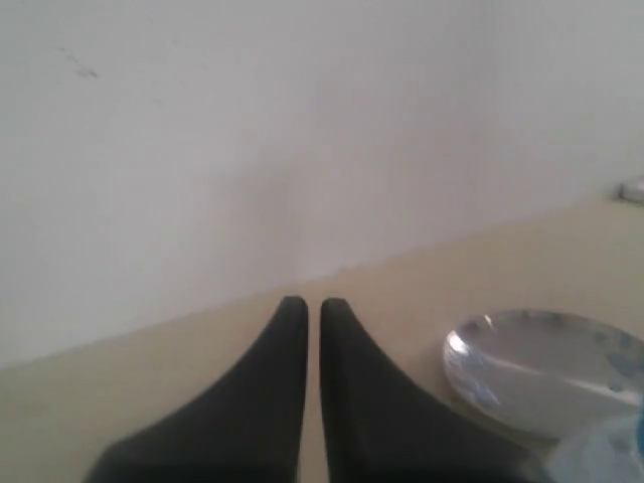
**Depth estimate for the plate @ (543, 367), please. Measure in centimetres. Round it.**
48

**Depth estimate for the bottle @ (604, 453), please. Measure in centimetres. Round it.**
36

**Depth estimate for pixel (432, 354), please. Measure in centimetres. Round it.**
51

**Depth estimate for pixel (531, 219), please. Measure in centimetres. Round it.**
86

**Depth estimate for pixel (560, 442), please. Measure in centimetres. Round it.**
39

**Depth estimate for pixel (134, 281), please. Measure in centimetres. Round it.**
59

